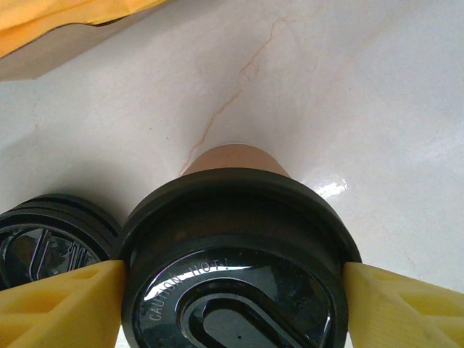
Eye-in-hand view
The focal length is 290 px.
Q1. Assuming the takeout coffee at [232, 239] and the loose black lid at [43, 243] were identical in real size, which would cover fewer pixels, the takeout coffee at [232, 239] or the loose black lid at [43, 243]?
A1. the loose black lid

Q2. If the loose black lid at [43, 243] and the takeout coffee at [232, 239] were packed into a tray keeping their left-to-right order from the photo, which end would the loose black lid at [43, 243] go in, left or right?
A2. left

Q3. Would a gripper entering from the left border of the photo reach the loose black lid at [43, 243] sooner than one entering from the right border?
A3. yes

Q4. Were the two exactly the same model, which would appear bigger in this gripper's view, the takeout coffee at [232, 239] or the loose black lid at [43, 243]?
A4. the takeout coffee

